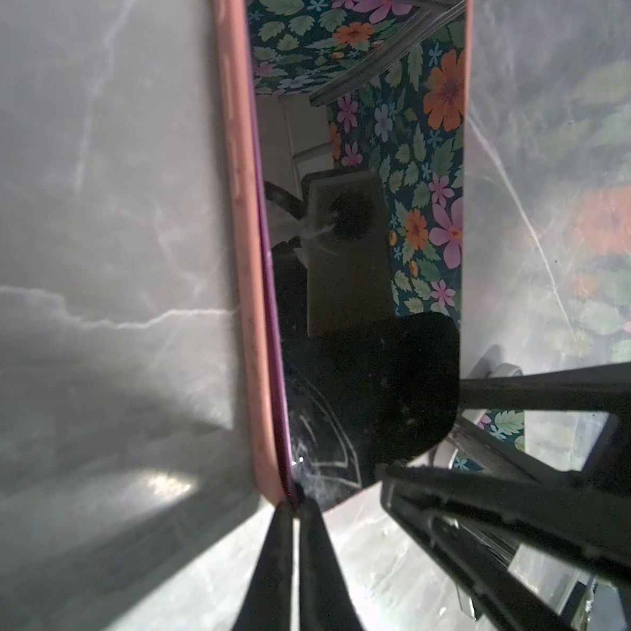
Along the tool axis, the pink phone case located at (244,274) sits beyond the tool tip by 0.018 metres.
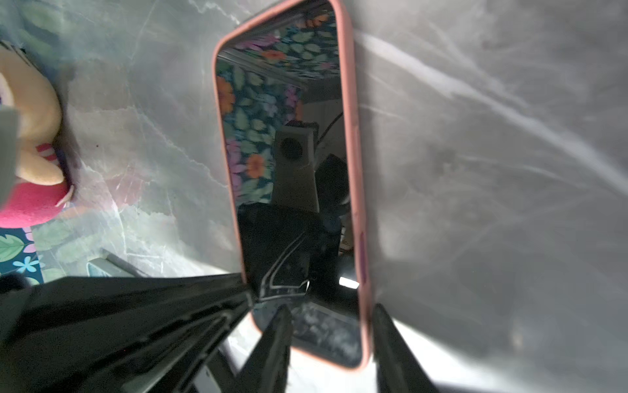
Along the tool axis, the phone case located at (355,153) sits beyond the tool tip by 0.023 metres.
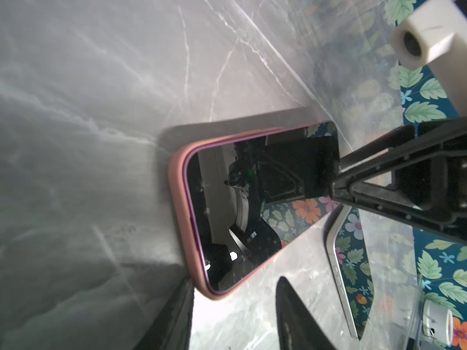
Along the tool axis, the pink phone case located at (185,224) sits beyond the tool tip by 0.009 metres.
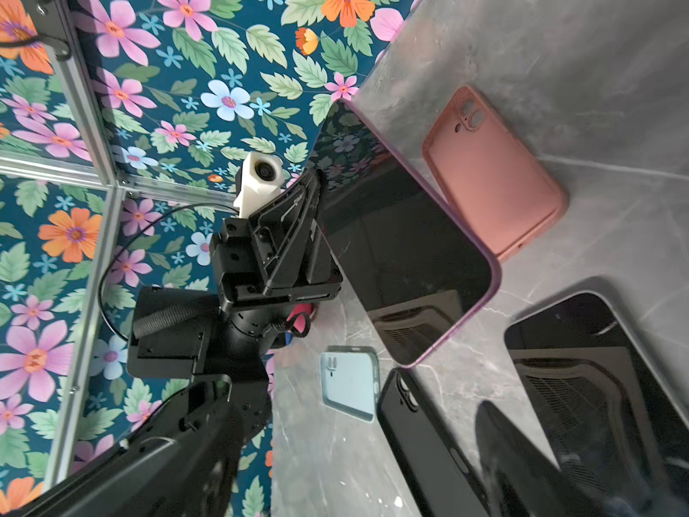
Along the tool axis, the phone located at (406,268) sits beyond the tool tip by 0.063 metres.
